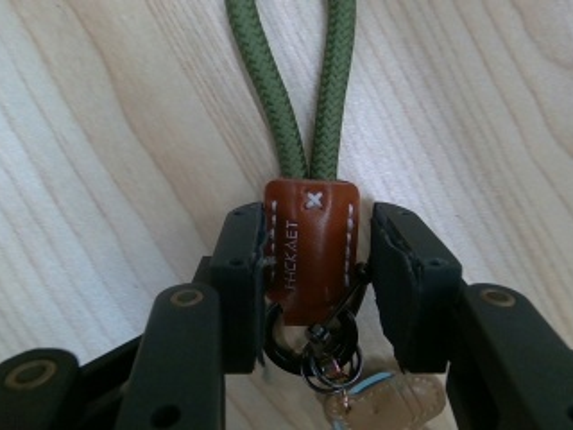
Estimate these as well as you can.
- depth to pixel x=296, y=301: 9 cm
- depth to pixel x=117, y=24: 10 cm
- depth to pixel x=196, y=72: 10 cm
- depth to pixel x=375, y=162: 11 cm
- depth to pixel x=409, y=303: 7 cm
- depth to pixel x=502, y=183: 11 cm
